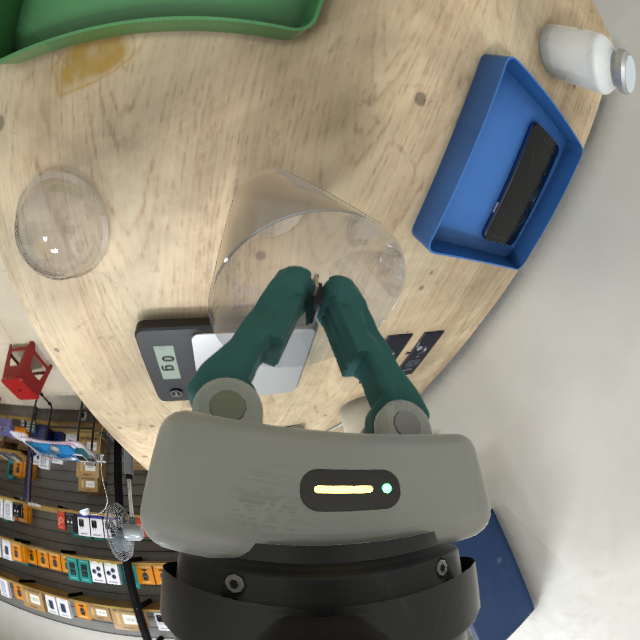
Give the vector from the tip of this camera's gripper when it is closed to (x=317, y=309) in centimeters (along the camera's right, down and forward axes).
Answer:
(0.2, 0.9, -0.7)

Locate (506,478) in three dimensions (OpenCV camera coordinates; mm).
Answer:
(353, 300, 369)

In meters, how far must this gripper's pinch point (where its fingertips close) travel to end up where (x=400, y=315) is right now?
0.238

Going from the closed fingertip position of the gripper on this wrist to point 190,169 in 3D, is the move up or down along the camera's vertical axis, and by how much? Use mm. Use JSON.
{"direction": "up", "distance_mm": 86}

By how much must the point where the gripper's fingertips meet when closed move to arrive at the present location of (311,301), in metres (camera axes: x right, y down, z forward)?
(-0.001, 0.006, -0.012)

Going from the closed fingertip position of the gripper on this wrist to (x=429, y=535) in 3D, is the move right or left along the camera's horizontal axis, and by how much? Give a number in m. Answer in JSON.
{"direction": "right", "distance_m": 0.023}

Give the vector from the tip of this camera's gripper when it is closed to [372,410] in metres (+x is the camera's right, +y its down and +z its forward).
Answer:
(0.019, 0.042, -0.041)

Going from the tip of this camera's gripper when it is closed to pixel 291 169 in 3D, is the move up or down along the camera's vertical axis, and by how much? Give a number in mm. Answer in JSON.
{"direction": "up", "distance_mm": 92}

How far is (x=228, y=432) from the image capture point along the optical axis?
0.044 m

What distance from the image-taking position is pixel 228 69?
107 millimetres

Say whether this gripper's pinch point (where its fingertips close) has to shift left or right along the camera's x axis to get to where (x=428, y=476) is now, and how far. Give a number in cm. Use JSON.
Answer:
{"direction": "right", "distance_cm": 2.5}

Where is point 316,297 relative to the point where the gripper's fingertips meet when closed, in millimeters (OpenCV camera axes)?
(1, 4, -12)

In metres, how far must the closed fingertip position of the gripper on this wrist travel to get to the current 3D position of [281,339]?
0.043

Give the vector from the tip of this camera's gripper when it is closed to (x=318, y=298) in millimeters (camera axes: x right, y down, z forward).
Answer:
(2, 5, -12)

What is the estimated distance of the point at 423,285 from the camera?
30.8 centimetres

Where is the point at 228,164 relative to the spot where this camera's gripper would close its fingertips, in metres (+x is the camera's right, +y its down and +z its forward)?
(-0.058, -0.090, 0.031)

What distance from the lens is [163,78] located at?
0.315 ft

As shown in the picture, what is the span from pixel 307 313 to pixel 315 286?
13 millimetres

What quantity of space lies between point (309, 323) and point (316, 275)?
21 mm
